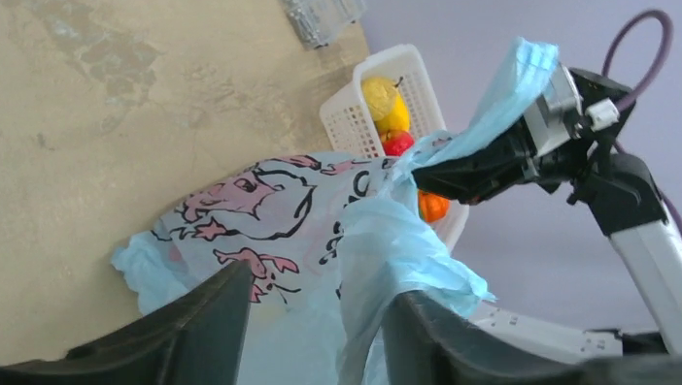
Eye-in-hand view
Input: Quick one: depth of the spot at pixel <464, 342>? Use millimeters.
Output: about 79 millimeters
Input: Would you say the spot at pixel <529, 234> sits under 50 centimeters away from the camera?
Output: nope
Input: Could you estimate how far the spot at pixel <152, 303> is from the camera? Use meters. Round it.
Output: about 0.37 meters
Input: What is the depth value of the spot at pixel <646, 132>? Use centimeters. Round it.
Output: about 67 centimeters
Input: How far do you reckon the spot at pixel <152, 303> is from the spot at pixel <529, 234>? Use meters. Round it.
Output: about 0.70 meters
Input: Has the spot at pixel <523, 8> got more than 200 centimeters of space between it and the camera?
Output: nope
